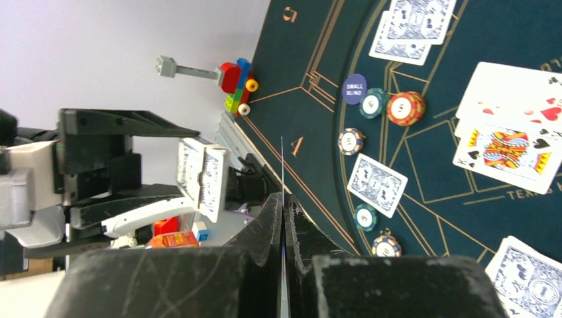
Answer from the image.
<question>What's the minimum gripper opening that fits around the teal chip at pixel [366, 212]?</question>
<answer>3.5 cm</answer>
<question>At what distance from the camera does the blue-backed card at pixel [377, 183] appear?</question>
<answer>42.0 cm</answer>
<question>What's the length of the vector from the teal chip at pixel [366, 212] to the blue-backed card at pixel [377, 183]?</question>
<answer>4.6 cm</answer>
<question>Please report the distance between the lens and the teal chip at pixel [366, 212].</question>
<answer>42.6 cm</answer>
